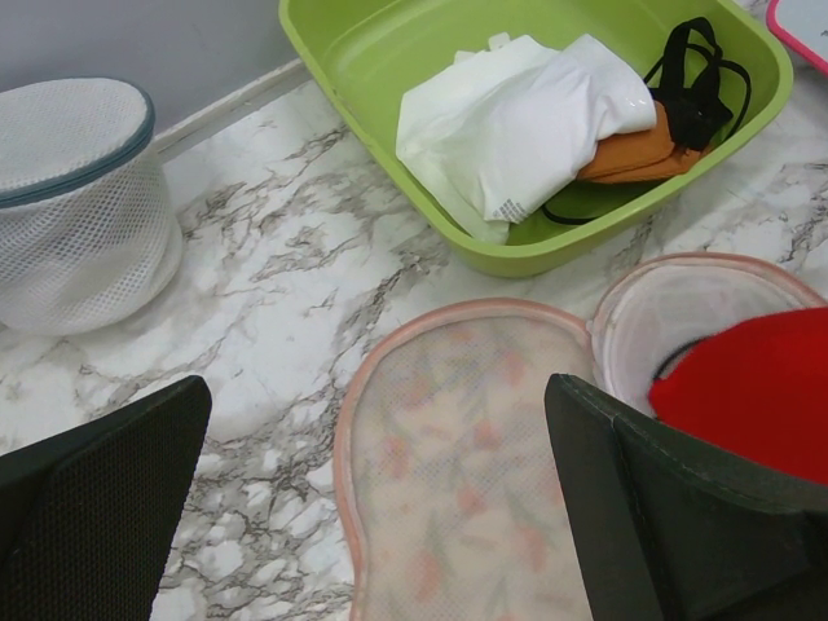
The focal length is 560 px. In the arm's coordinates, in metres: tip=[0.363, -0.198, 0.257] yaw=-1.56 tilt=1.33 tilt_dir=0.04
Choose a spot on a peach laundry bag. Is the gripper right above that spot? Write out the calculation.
Peach laundry bag: pixel (458, 518)
Where the gripper would land: (439, 508)
Offset right in the picture: about 0.012 m
Offset up in the picture: about -0.006 m
Picture right, in the arm's axes = (cos(yaw), sin(yaw)) = (cos(-1.56), sin(-1.56)) = (0.011, -1.000)
Picture up, in the arm's axes = (-sin(yaw), cos(yaw)) = (1.000, 0.011)
Move = offset right * picture right + offset up * picture up = 0.012 * (0.011, -1.000) + (-0.006) * (1.000, 0.011) = (-0.006, -0.012) m
Target = tip + move = (0.363, -0.198) + (-0.006, -0.012) = (0.357, -0.210) m
Length of the move = sqrt((-0.006)^2 + (-0.012)^2) = 0.013 m
Lined up (within 0.02 m)? 0.013 < 0.02, so yes
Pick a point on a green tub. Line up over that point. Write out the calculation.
Green tub: pixel (523, 255)
Where the gripper would land: (439, 508)
Offset right in the picture: about 0.061 m
Offset up in the picture: about 0.134 m
Picture right, in the arm's axes = (cos(yaw), sin(yaw)) = (cos(-1.56), sin(-1.56)) = (0.011, -1.000)
Picture up, in the arm's axes = (-sin(yaw), cos(yaw)) = (1.000, 0.011)
Move = offset right * picture right + offset up * picture up = 0.061 * (0.011, -1.000) + 0.134 * (1.000, 0.011) = (0.135, -0.060) m
Target = tip + move = (0.363, -0.198) + (0.135, -0.060) = (0.498, -0.258) m
Length of the move = sqrt(0.135^2 + (-0.060)^2) = 0.148 m
Lined up already (within 0.02 m)? 0.148 >= 0.02, so no
